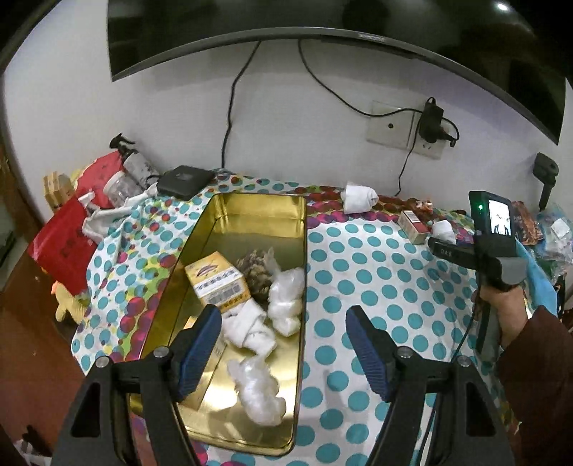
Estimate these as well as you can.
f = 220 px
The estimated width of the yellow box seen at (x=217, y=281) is 5.2 cm.
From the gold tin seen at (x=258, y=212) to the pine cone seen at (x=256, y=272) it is 15.4 cm.
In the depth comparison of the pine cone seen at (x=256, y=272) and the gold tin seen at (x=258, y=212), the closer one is the pine cone.
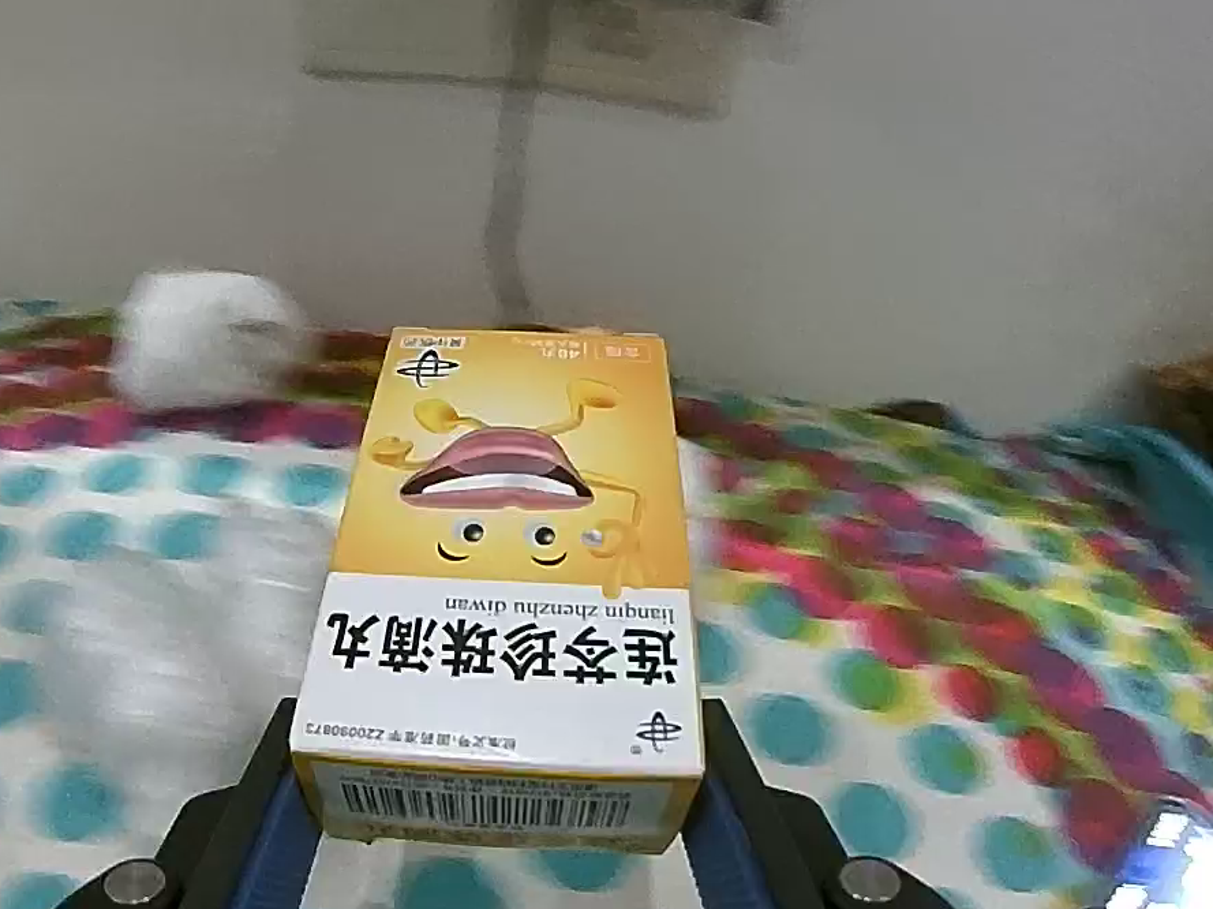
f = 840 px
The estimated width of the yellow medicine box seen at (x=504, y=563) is 4.8 cm.
